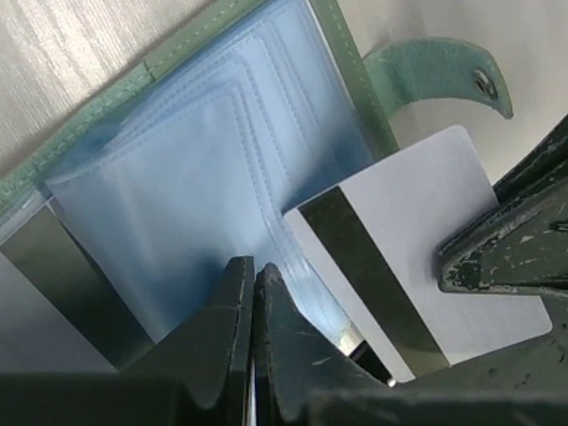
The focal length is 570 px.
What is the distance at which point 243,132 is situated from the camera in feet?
0.47

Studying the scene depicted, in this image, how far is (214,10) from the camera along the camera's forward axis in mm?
138

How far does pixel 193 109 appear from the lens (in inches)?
5.16

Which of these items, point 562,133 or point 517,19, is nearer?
point 562,133

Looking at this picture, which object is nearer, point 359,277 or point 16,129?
point 16,129

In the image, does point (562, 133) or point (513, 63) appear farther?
point (513, 63)

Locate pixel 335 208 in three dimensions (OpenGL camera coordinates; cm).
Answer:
(1.4, 0.1, -15.6)

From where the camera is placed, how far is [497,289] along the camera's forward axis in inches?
6.57

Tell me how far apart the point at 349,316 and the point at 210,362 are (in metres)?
0.10

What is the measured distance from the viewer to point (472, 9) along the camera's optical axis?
0.20 metres

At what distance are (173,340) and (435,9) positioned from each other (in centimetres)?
15.0

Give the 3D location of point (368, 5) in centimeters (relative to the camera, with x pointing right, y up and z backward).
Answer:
(2.5, 6.3, -17.3)

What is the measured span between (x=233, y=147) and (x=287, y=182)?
2.0cm

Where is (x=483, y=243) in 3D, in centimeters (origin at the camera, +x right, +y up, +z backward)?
(5.4, -0.8, -15.8)

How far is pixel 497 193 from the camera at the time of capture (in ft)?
0.53

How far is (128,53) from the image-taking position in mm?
129

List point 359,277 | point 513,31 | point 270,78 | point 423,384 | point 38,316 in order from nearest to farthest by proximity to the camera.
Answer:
point 38,316
point 270,78
point 359,277
point 423,384
point 513,31

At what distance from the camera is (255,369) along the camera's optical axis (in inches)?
3.35

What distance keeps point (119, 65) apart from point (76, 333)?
61mm

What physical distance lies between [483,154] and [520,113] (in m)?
0.03

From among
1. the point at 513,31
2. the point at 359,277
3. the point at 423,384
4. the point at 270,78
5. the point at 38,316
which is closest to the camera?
the point at 38,316

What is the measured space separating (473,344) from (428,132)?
72 mm

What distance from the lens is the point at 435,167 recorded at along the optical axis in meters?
0.15
